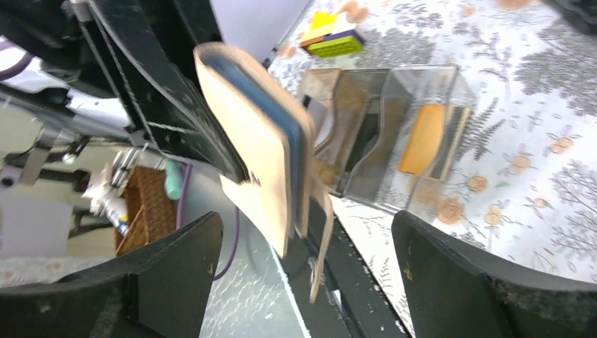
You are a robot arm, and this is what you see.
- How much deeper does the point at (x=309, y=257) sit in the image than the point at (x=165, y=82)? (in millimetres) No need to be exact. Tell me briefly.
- Depth difference is 275 mm.
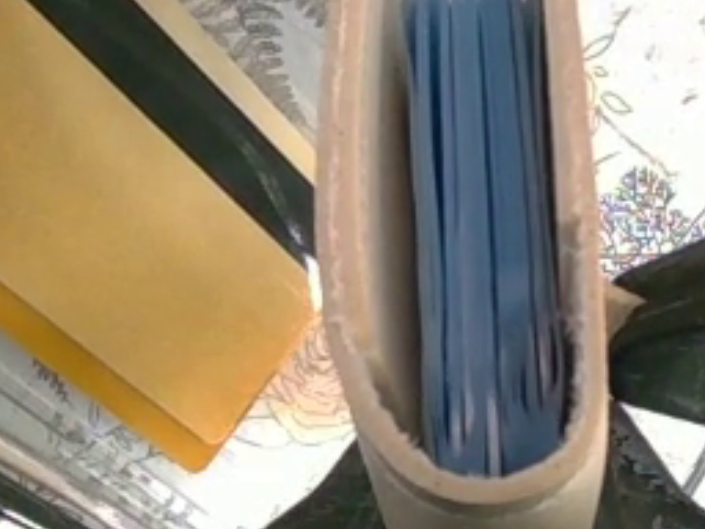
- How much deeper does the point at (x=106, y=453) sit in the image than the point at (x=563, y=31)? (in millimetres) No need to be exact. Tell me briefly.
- Depth difference is 118 mm.
